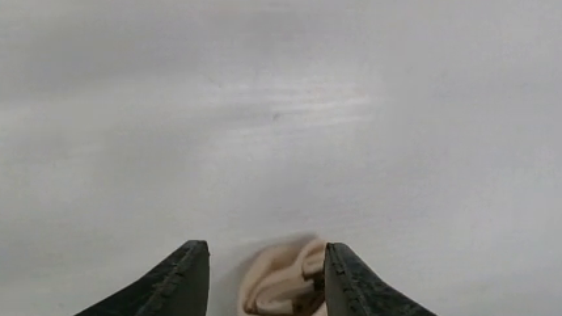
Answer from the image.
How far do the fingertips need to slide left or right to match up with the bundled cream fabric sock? right 0.2 in
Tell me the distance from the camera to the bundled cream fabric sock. approx. 10.0 in
